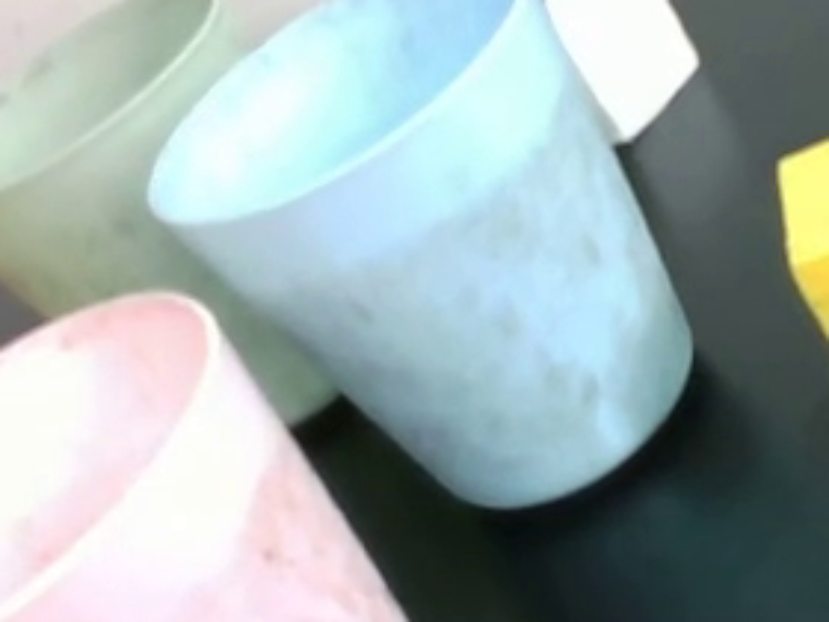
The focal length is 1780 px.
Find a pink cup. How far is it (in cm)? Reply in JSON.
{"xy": [134, 599], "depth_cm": 24.1}
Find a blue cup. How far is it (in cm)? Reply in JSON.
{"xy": [442, 247], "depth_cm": 30.0}
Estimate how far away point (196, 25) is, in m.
0.404
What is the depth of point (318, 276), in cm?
30.2
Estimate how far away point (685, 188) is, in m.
0.384
